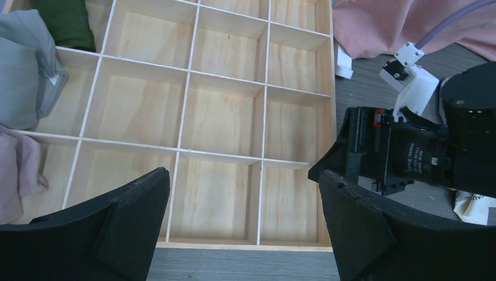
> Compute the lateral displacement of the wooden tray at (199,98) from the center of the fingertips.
left 7.0cm
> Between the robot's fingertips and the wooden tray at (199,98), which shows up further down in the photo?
the robot's fingertips
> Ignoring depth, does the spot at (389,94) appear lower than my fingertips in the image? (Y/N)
N
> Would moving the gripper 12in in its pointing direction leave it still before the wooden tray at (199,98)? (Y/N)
N
